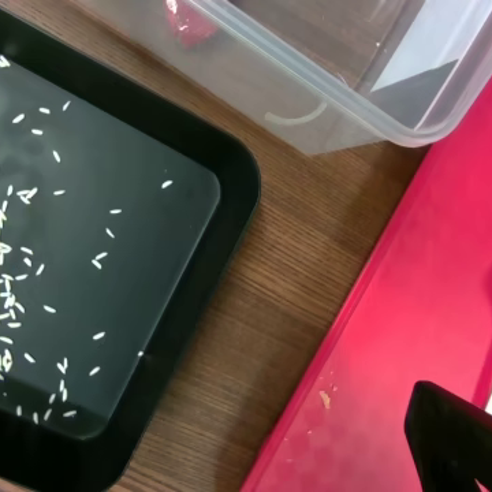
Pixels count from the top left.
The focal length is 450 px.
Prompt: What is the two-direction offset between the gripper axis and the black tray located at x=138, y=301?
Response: left: 3.1 centimetres / down: 6.1 centimetres

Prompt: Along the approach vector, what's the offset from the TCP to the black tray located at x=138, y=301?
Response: 13.4 centimetres

